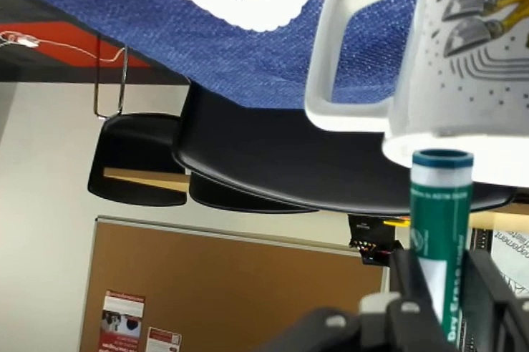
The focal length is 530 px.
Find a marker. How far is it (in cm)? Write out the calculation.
Pixel: (442, 166)
Edge pixels: (411, 245), (465, 247)
Span in pixels = sqrt((465 - 411)^2 + (247 - 245)^2) = 54 px
Real span ≈ 1.6 cm
Distance = focal length * real span / span in pixels = 530 * 1.6 / 54 = 15.7 cm
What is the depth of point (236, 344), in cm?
267.1
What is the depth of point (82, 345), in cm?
292.6
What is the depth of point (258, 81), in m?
0.425
